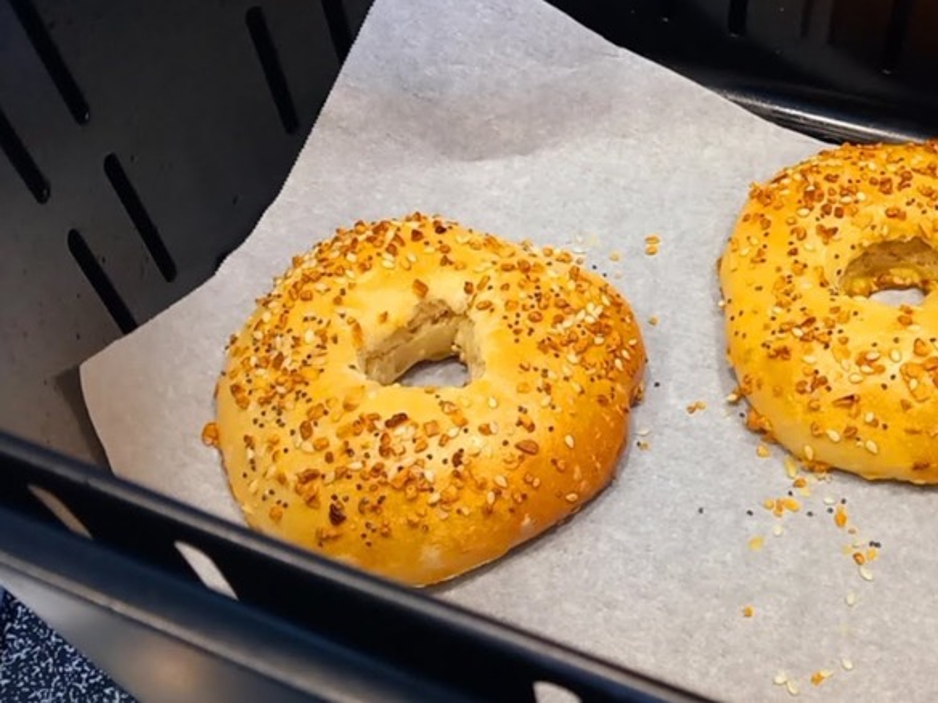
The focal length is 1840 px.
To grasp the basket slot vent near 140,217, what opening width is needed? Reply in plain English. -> Around 0.4 cm, I'd say.
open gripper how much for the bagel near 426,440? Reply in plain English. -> Best guess: 9.6 cm.
